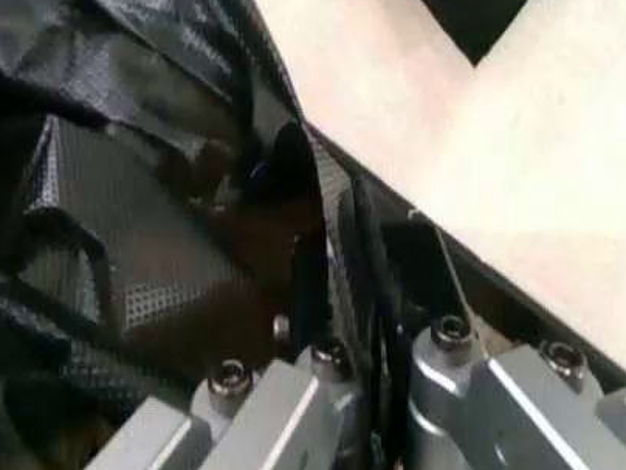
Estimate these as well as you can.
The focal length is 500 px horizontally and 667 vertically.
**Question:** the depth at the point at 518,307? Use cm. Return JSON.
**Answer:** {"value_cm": 47.8}

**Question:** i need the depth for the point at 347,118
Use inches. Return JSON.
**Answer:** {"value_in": 17.2}

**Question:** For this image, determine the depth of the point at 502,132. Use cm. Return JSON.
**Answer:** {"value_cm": 38.6}

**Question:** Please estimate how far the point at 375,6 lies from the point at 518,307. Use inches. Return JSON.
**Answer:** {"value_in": 10.0}

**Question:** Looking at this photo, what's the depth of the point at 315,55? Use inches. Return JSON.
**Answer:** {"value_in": 16.3}

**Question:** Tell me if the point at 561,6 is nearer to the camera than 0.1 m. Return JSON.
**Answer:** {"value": false}

